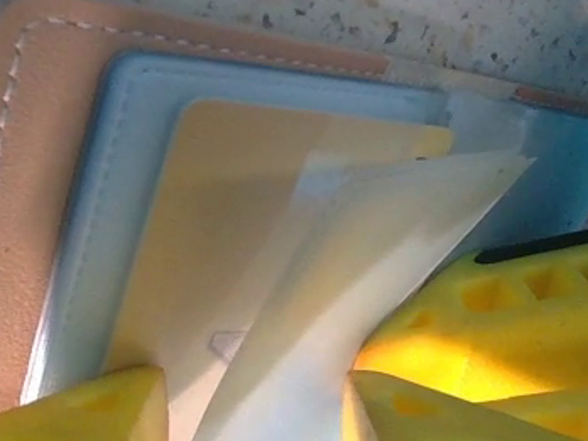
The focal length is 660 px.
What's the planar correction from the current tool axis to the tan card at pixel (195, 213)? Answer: left by 0.3 in; up by 1.1 in
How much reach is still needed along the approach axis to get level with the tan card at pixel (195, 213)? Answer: ~0.3 in
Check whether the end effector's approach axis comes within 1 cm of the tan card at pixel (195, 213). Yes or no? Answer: no
